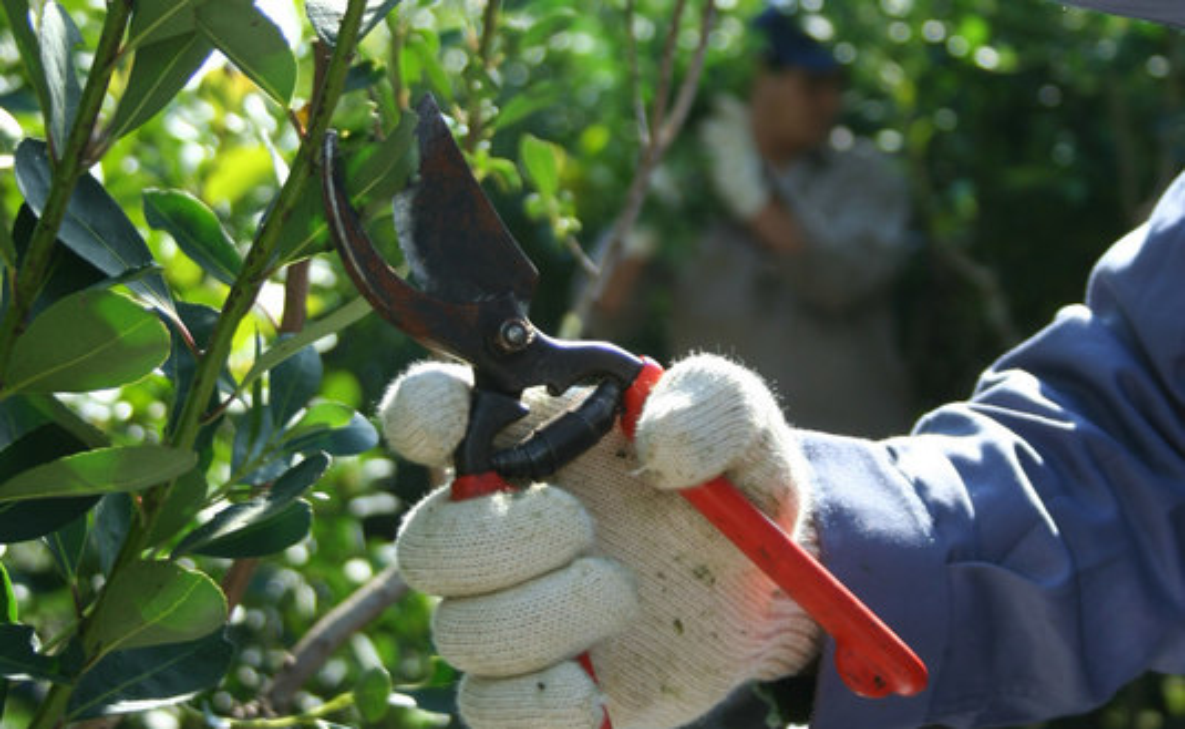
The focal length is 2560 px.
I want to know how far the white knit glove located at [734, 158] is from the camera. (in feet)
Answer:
12.0 ft.
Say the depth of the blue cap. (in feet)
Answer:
12.0 ft.
